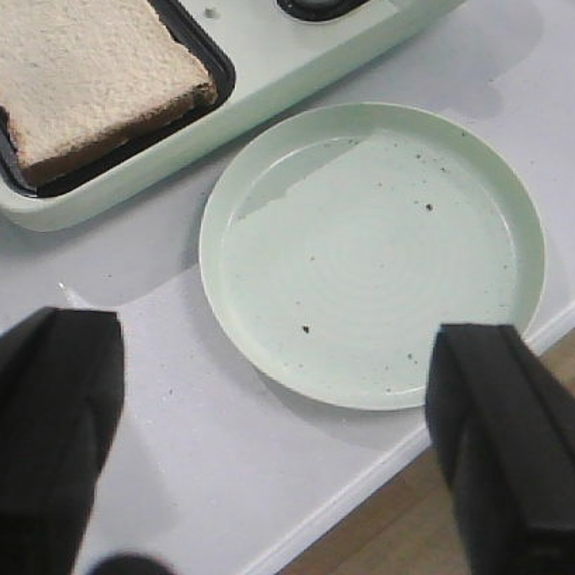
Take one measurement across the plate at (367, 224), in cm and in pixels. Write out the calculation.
Actual size ≈ 18.3 cm
Edges: (236, 345), (496, 156)
Size in the image = √((496 − 236)² + (345 − 156)²) = 321 px
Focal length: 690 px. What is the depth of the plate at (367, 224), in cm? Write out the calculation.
Depth = focal length × actual size ÷ size in the image = 690 × 18.3 ÷ 321 = 39.3 cm
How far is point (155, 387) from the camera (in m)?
0.358
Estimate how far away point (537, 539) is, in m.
0.070
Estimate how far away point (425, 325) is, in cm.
36.2
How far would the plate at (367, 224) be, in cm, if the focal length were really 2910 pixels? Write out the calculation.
Depth = focal length × actual size ÷ size in the image = 2910 × 18.3 ÷ 321 = 165.9 cm
